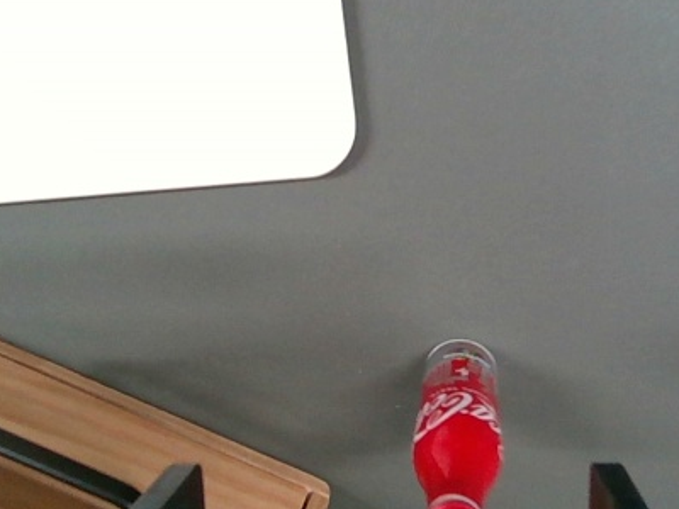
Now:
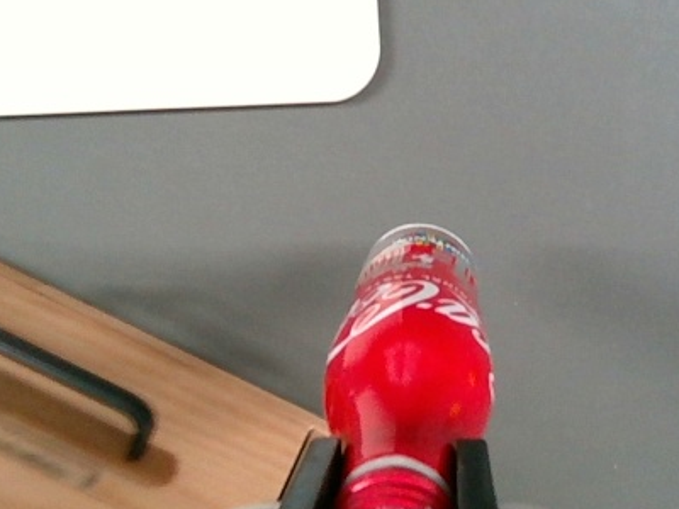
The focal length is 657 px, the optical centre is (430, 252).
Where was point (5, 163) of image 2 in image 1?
[1, 247]
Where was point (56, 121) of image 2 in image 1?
[47, 205]
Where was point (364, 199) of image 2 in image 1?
[349, 268]
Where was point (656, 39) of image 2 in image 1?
[631, 100]
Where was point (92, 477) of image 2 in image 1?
out of view
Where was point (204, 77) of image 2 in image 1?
[187, 157]
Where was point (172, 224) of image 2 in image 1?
[164, 299]
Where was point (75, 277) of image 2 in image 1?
[74, 352]
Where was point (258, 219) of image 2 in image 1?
[248, 291]
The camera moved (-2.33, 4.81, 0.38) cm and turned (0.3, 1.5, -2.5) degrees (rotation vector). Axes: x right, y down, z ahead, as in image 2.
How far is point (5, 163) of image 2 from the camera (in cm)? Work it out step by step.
Same point in image 1: (1, 247)
Lens distortion: small
Without the rotation = (1, 247) rotated by (-0.3, -1.5, 2.5) degrees = (-23, 231)
Parallax in y = 231 - 163 = 68 px
Pixels from centre = 231 - 252 = -21 px
Depth = (focal length · move down - pixels from centre · move ahead) / parallax = (657 · 4.81 - (-21) · 0.38) / 68 = (3160.17 - (-7.98)) / 68 = 3168.15 / 68 = 46.6 cm
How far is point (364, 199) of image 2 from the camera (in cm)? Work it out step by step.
Same point in image 1: (349, 268)
Lens distortion: small
Without the rotation = (349, 268) rotated by (-0.3, -1.5, 2.5) degrees = (331, 268)
Parallax in y = 268 - 199 = 69 px
Pixels from centre = 268 - 252 = 16 px
Depth = (focal length · move down - pixels from centre · move ahead) / parallax = (657 · 4.81 - 16 · 0.38) / 69 = (3160.17 - 6.08) / 69 = 3154.09 / 69 = 45.7 cm
